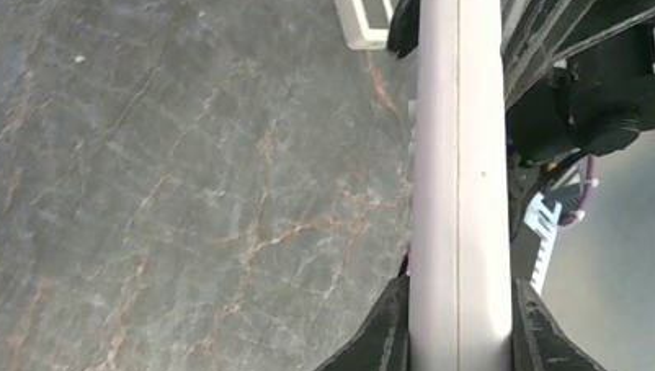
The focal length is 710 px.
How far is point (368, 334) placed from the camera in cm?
10.6

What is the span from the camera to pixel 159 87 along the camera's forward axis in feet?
1.318

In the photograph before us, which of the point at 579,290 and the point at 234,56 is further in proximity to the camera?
the point at 579,290

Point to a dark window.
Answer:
(373,4)

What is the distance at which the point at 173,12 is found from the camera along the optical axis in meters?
0.420

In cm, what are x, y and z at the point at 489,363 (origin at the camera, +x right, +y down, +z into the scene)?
(2.2, 2.4, 9.3)

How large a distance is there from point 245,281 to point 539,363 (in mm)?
319

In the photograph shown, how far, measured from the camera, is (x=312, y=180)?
44.7 cm

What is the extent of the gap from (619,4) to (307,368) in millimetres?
284

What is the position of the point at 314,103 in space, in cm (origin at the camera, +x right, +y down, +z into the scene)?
(-0.6, -5.2, 46.3)

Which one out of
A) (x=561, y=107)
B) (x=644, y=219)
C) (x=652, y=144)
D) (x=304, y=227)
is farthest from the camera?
(x=652, y=144)

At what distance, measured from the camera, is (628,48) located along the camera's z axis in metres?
0.466

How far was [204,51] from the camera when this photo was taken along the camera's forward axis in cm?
42.5

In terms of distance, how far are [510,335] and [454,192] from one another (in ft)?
0.085

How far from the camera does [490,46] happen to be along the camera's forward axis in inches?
5.22

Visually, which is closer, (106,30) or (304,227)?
(106,30)

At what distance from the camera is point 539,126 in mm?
527
